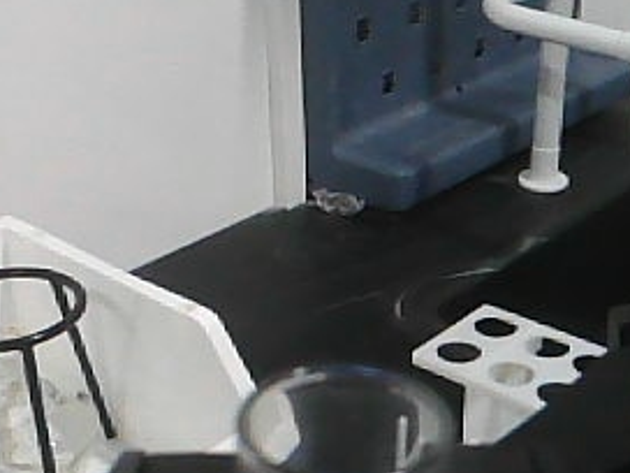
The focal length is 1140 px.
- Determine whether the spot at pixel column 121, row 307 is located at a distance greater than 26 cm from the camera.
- Yes.
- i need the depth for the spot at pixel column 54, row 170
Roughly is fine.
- Depth: 81 cm.
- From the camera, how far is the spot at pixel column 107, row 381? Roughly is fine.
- Somewhere near 67 cm.
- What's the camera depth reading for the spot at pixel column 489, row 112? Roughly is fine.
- The camera is 105 cm from the spot at pixel column 489, row 112.
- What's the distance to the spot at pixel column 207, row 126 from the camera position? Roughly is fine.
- The spot at pixel column 207, row 126 sits about 91 cm away.
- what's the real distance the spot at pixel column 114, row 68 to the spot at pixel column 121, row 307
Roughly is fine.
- About 24 cm.
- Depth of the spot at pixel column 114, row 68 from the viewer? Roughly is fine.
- 82 cm.
